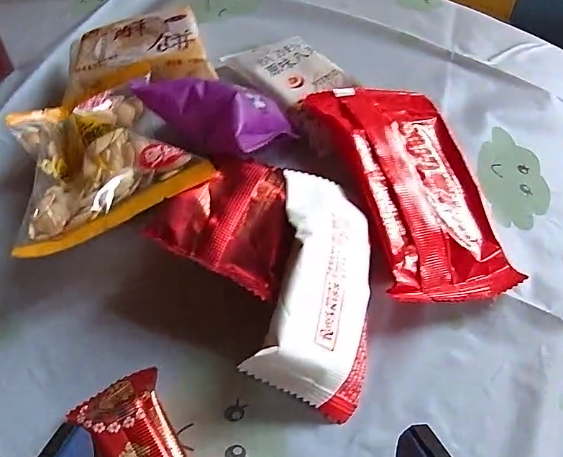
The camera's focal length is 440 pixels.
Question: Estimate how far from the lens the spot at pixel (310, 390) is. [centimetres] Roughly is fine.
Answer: 13 cm

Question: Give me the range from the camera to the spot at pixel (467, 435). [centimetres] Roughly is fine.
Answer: 14 cm

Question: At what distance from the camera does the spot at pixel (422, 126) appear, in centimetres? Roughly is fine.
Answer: 19 cm

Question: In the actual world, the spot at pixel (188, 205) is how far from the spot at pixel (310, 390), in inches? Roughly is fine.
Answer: 3 in

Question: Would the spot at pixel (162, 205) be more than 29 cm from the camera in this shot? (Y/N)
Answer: N

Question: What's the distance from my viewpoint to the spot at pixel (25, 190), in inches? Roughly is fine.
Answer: 8 in

